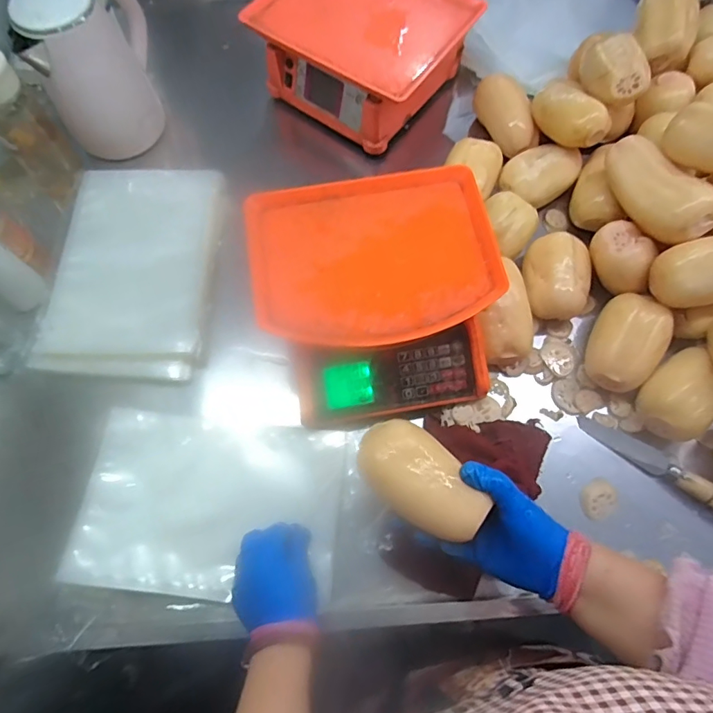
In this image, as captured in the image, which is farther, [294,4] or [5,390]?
[294,4]

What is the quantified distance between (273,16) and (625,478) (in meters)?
0.795

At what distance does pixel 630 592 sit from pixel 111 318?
67.4cm

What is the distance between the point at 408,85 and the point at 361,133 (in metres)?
0.100

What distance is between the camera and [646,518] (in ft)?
1.816

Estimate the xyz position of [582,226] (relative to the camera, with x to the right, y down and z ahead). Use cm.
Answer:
(32.4, -18.6, 67.5)

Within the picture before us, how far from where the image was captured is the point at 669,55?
64.6 cm

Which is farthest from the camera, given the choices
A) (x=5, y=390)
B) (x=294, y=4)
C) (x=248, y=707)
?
(x=294, y=4)

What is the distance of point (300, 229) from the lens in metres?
0.568

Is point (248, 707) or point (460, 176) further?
point (460, 176)

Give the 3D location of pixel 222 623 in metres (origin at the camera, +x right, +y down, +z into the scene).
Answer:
(-0.146, 0.291, 0.514)

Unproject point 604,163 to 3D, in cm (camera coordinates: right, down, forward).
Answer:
(33.0, -25.7, 62.6)

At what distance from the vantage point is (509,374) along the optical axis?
0.631 m

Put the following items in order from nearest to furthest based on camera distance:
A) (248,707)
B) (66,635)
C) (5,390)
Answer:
(248,707) < (66,635) < (5,390)

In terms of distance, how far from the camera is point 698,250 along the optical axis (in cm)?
53.4

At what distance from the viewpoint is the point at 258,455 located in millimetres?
574

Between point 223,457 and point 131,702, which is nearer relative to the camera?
point 223,457

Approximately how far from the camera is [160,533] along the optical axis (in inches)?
21.31

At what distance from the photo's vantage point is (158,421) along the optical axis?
0.588 metres

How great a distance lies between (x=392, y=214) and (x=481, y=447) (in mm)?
305

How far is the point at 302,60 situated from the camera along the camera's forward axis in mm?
702

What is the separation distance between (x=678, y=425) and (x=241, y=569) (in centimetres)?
51.0

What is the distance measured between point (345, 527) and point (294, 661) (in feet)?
0.528
